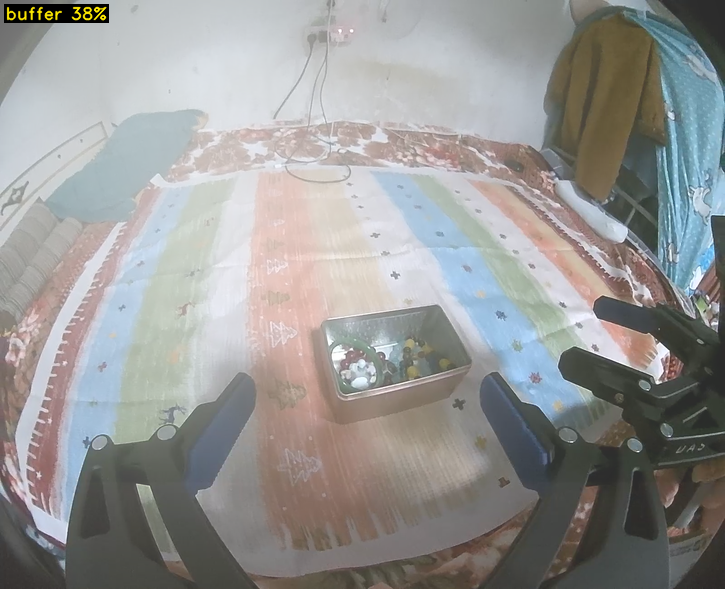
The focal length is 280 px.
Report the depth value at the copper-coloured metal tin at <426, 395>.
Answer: 27.4 cm
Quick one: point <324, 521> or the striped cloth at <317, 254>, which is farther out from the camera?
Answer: the striped cloth at <317, 254>
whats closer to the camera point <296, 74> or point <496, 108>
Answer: point <296, 74>
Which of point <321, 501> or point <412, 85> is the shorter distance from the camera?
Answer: point <321, 501>
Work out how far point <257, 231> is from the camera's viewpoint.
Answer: 48.1 cm
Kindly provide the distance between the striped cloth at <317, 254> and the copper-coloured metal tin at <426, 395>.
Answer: 29.3 cm
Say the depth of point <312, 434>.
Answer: 25.2 cm
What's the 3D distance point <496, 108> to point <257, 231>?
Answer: 121.5 cm
